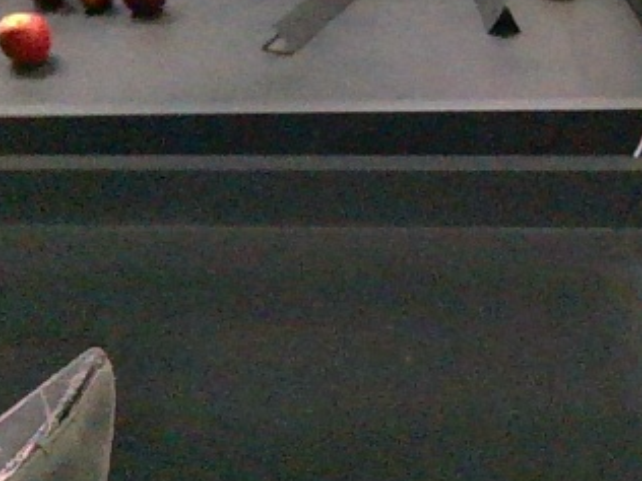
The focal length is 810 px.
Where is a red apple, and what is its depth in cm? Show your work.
Location: (23, 33)
Edges: (23, 13), (23, 65)
Apparent size = 65 - 13 = 52 px
Physical size: about 6.9 cm
Depth = focal length * physical size / apparent size = 810 * 6.9 / 52 = 107.5 cm
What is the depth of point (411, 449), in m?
0.563
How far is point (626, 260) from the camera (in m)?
0.728
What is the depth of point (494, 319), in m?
0.670
